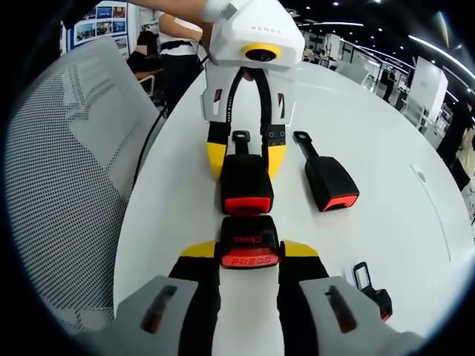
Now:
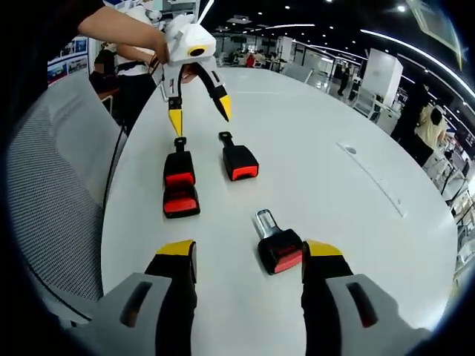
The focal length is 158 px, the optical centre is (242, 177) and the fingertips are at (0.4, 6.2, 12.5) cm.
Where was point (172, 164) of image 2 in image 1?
[234, 175]
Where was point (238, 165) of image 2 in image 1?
[335, 192]
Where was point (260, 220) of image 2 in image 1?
[355, 278]
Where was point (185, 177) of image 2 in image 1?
[260, 204]
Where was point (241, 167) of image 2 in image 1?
[339, 196]
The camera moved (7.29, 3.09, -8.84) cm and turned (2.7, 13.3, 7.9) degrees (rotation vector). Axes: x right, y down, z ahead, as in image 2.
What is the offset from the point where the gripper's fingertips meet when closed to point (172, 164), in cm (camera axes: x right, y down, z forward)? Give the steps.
Match in image 1: (234, 175)
Lens distortion: too large to triangulate
Depth by eye ≈ 24.1 cm
Right of the camera ≈ -11.5 cm
Down from the camera ≈ -2.2 cm
From the fingertips = (right, down, depth) - fingertips = (-11.5, -2.2, 24.1) - (0.4, 6.2, 12.5) = (-11.9, -8.4, 11.6) cm
Would closing now pinch that exact spot? no
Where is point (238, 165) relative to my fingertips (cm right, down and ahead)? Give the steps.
Match in image 1: (335, 192)
Lens distortion: too large to triangulate
Depth by eye ≈ 25.4 cm
Right of the camera = (x - centre x) × depth / focal length = (238 - 242) × 25.4 / 158 = -0.6 cm
Down from the camera = (y - centre y) × depth / focal length = (165 - 177) × 25.4 / 158 = -1.9 cm
From the fingertips = (right, down, depth) - fingertips = (-0.6, -1.9, 25.4) - (0.4, 6.2, 12.5) = (-1.0, -8.1, 12.9) cm
Would closing now pinch that exact spot? no
